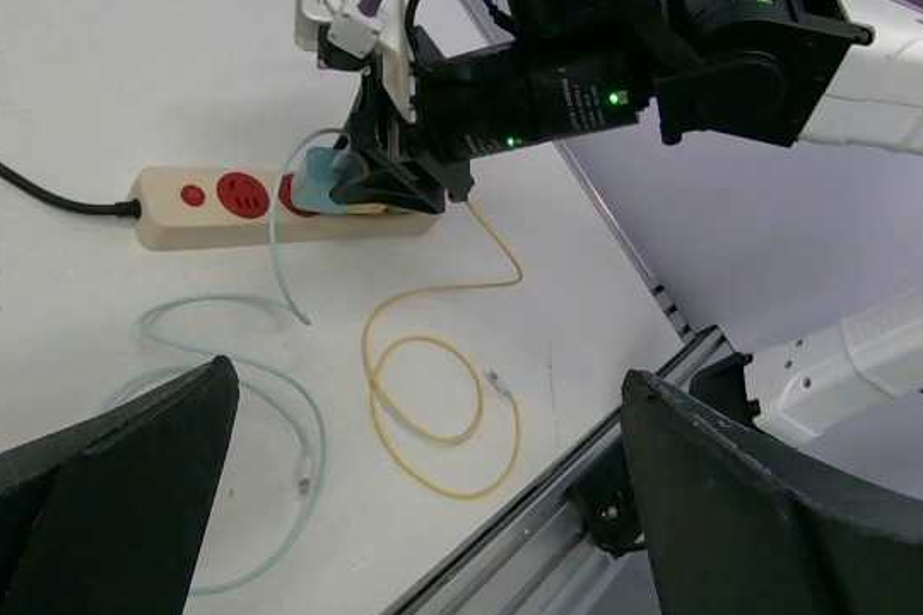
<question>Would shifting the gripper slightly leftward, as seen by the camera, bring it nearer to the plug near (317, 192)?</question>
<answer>yes</answer>
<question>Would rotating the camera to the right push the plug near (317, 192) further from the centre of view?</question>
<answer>yes</answer>
